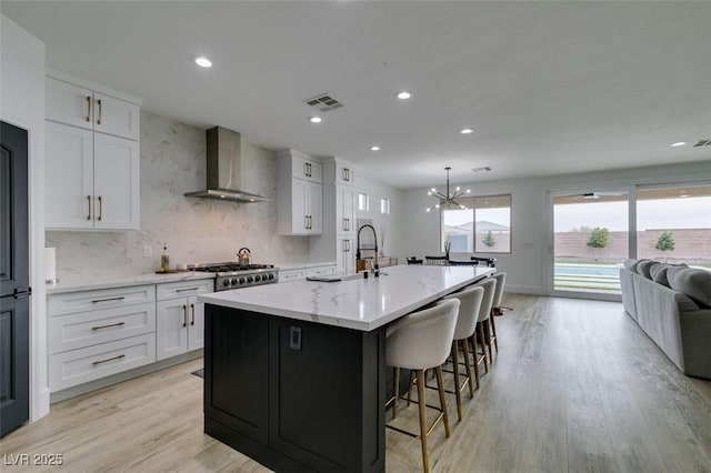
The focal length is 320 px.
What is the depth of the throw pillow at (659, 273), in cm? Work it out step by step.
Endpoints: (662, 262), (662, 285)
Actual size ≈ 26.2 cm
Apparent size = 285 - 262 = 23 px
Depth = focal length × actual size / apparent size = 320 × 26.2 / 23 = 364.5 cm
